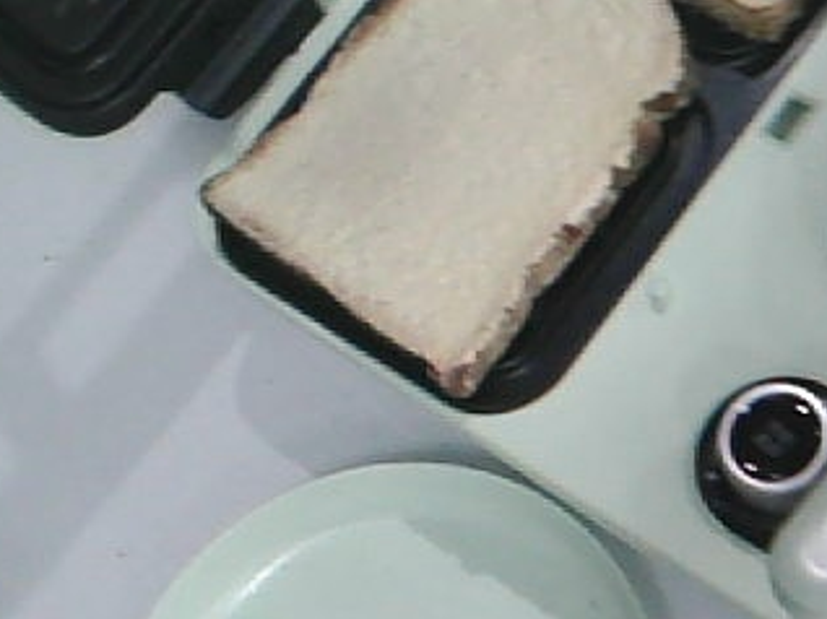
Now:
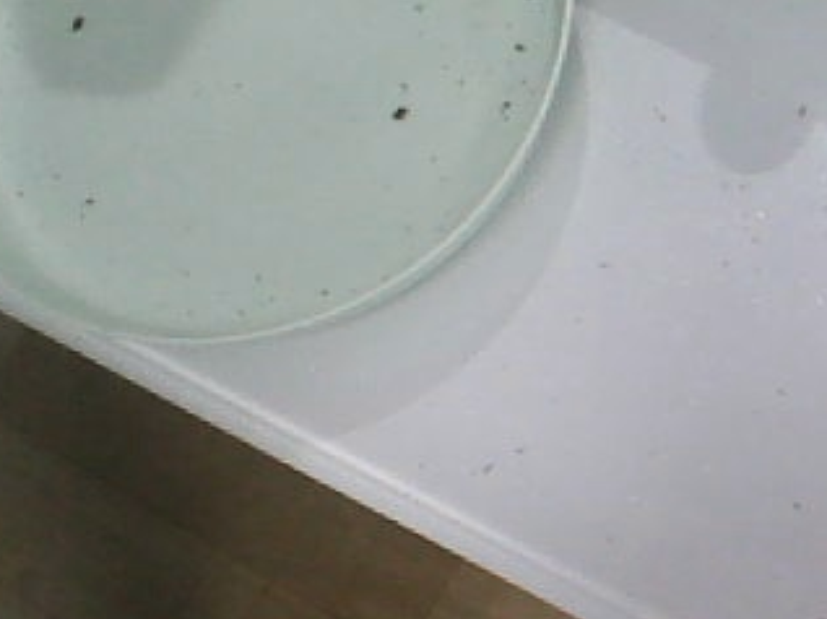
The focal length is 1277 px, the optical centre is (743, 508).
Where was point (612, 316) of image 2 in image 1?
out of view
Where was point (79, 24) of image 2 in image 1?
out of view
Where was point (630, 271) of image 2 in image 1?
out of view
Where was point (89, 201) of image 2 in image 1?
out of view
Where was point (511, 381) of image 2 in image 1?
out of view
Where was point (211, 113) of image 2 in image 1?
out of view
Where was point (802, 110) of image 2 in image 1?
out of view
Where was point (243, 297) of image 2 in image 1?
out of view
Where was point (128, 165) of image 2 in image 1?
out of view
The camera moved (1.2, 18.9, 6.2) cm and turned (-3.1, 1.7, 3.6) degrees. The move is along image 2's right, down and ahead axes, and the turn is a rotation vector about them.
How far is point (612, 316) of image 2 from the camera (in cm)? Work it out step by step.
Same point in image 1: out of view, so can't triangulate
Estimated depth ≈ 33.5 cm
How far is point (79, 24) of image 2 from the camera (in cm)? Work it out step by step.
Same point in image 1: out of view, so can't triangulate
Estimated depth ≈ 36.6 cm
